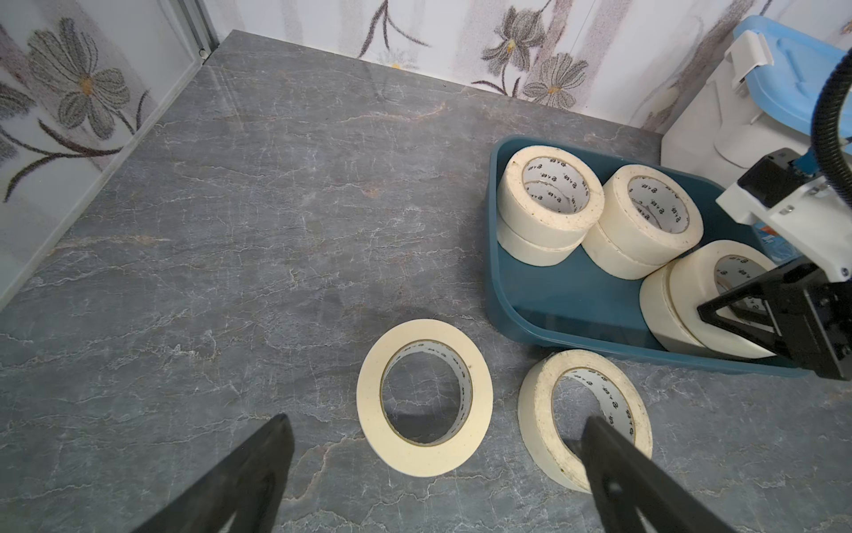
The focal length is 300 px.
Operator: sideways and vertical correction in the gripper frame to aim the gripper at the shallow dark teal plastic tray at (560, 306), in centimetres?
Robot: 15.0 cm right; 11.3 cm down
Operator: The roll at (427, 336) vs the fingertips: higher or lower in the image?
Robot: higher
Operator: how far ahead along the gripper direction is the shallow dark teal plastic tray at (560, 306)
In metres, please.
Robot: around 0.229 m
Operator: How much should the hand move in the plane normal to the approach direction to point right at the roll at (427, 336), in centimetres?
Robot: 0.5 cm left; 9.0 cm down
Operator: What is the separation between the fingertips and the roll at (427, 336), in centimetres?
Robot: around 17.8 cm
